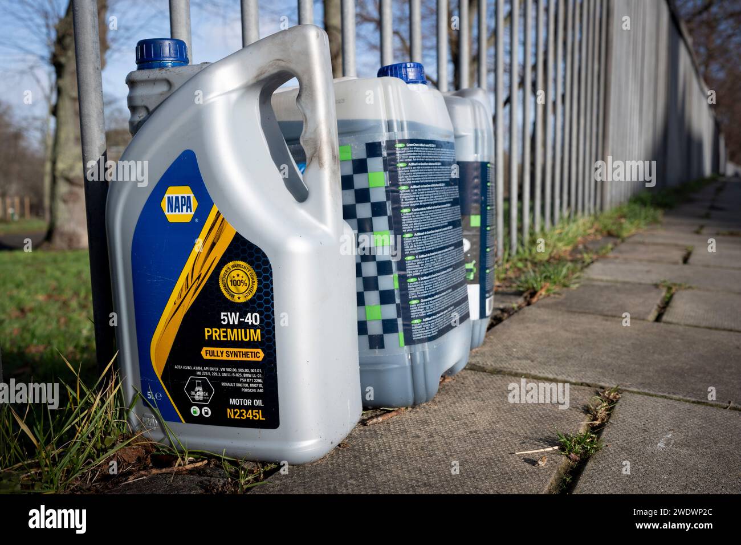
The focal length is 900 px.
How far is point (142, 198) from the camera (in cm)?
69.3
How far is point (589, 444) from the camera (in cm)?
71.3
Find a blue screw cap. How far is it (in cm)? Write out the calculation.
Pixel: (161, 52)
Edge pixels: (136, 55), (187, 51)
Size in pixels = sqrt((187 - 136)^2 + (55 - 51)^2) = 51 px
Actual size ≈ 4.0 cm
Distance from the camera = focal length * actual size / size in pixels = 900 * 4.0 / 51 = 70.6 cm
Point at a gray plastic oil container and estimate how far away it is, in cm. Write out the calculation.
Pixel: (239, 263)
Edge pixels: (236, 52), (239, 455)
Size in pixels = sqrt((239 - 236)^2 + (455 - 52)^2) = 403 px
Actual size ≈ 30.9 cm
Distance from the camera = focal length * actual size / size in pixels = 900 * 30.9 / 403 = 69.0 cm
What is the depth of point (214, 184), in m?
0.672
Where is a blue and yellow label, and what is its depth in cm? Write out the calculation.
Pixel: (202, 308)
Edge pixels: (173, 162), (227, 424)
Size in pixels = sqrt((227 - 173)^2 + (424 - 162)^2) = 268 px
Actual size ≈ 20.7 cm
Distance from the camera = focal length * actual size / size in pixels = 900 * 20.7 / 268 = 69.5 cm
